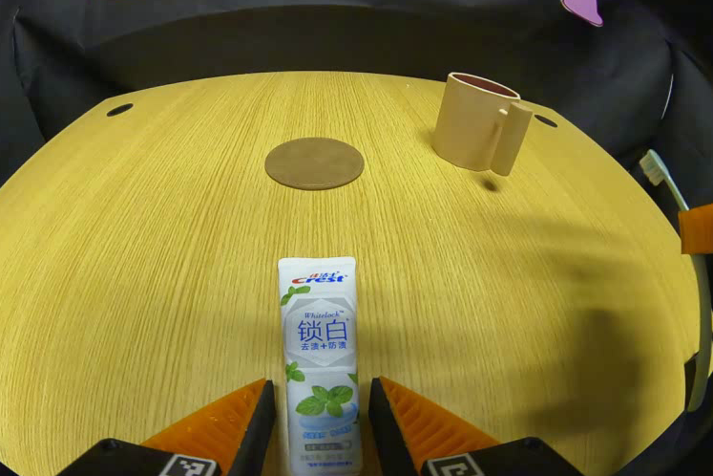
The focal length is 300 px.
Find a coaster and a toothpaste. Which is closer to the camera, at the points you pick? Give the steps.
Coaster: at (314, 164), depth ≈ 25.5 cm
Toothpaste: at (320, 371), depth ≈ 13.2 cm
Depths: 13.2 < 25.5
Closer: toothpaste
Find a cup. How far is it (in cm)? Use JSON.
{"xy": [472, 135], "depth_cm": 23.7}
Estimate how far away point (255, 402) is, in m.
0.116
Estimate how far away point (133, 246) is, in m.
0.195
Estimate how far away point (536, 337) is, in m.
0.159
